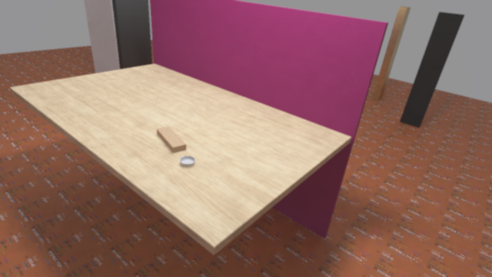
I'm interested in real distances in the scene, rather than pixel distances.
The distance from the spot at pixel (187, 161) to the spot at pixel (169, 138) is 139 millimeters.
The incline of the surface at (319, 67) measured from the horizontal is 90 deg.
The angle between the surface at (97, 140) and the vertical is 90 deg.
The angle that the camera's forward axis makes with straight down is 62 deg.
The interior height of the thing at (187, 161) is 11 millimeters.
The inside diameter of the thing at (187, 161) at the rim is 49 millimeters.
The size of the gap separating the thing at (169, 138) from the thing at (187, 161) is 57 millimeters.
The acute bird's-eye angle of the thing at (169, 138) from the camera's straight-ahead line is 37 deg.
